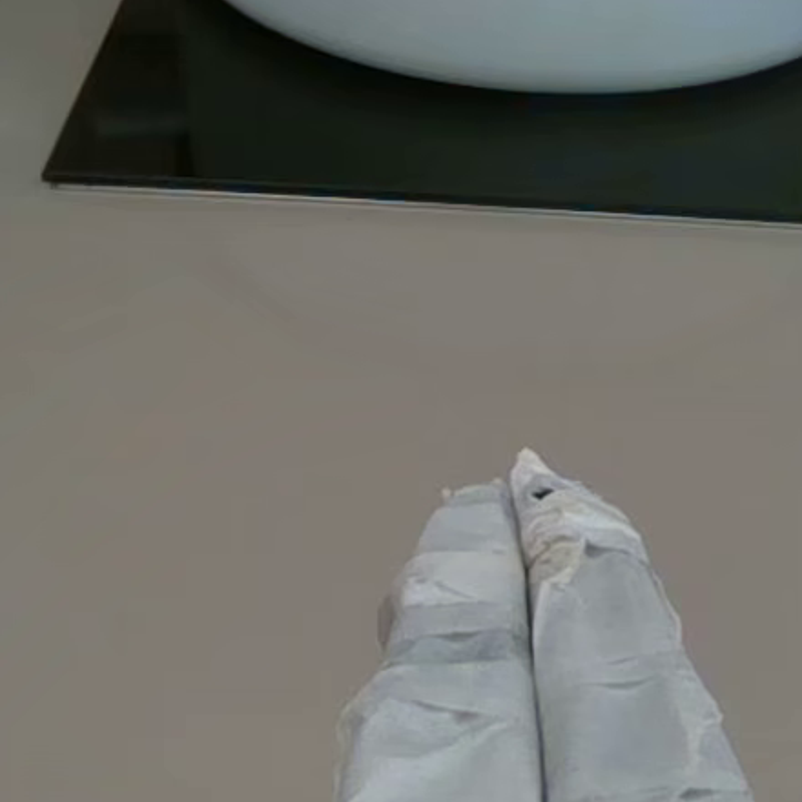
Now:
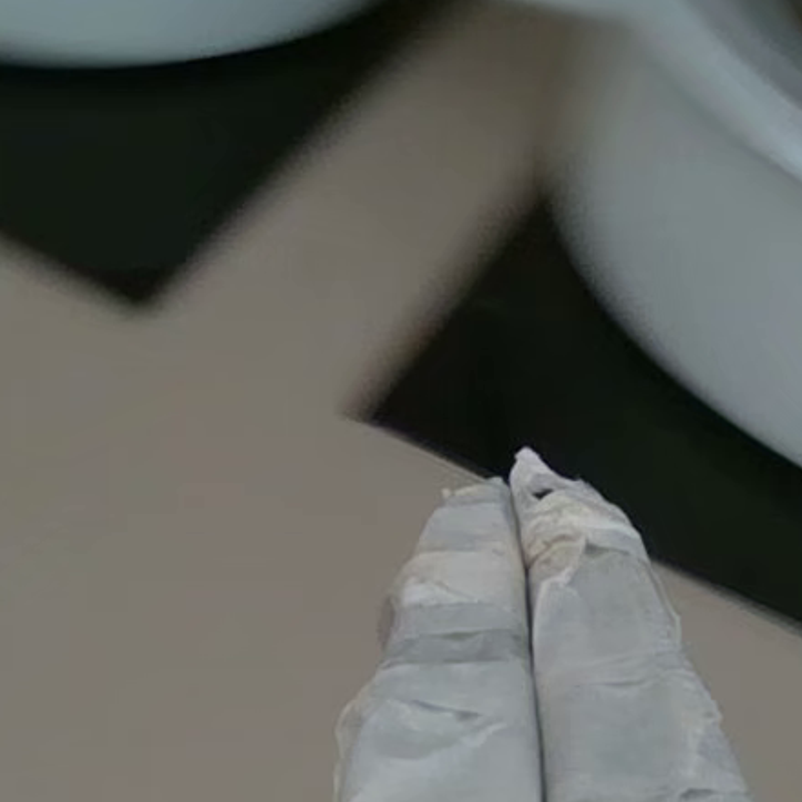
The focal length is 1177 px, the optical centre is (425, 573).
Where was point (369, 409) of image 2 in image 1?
[59, 167]
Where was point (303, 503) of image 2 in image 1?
[24, 258]
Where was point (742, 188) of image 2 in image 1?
out of view
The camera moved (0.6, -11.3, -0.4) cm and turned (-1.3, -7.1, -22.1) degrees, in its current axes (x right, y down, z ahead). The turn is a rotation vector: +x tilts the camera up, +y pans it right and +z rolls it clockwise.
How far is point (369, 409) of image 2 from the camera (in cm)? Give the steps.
Match in image 1: (59, 167)
Lens distortion: small
Without the rotation = (59, 167) rotated by (1.3, 7.1, 22.1) degrees = (388, 67)
Shift in y = 67 - 409 = -342 px
Pixels from centre = 67 - 573 = -506 px
Depth = (focal length × move down - pixels from centre × move ahead) / shift = (1177 × (-11.3) - (-506) × (-0.4)) / (-342) = (-13300.1 - 202.4) / (-342) = -13502.5 / (-342) = 39.5 cm
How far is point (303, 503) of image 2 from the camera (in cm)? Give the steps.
Match in image 1: (24, 258)
Lens distortion: small
Without the rotation = (24, 258) rotated by (1.3, 7.1, 22.1) degrees = (323, 140)
Shift in y = 140 - 503 = -363 px
Pixels from centre = 140 - 573 = -433 px
Depth = (focal length × move down - pixels from centre × move ahead) / shift = (1177 × (-11.3) - (-433) × (-0.4)) / (-363) = (-13300.1 - 173.2) / (-363) = -13473.3 / (-363) = 37.1 cm
